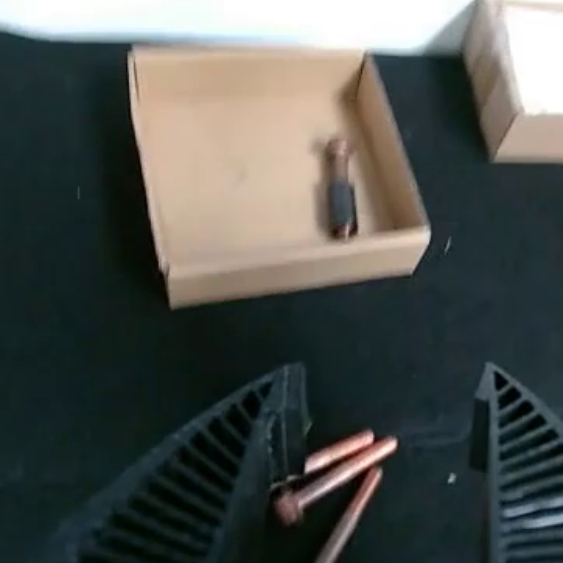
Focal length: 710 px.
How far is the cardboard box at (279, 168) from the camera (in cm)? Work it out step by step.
Physical size ≈ 15.2 cm
Opposite edges: (262, 48), (297, 290)
Size in pixels = sqrt((297 - 262)^2 + (290 - 48)^2) = 245 px
Depth = focal length * physical size / size in pixels = 710 * 15.2 / 245 = 44.0 cm
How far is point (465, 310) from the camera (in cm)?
42.6
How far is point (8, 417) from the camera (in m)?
0.35
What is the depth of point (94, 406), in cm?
35.8
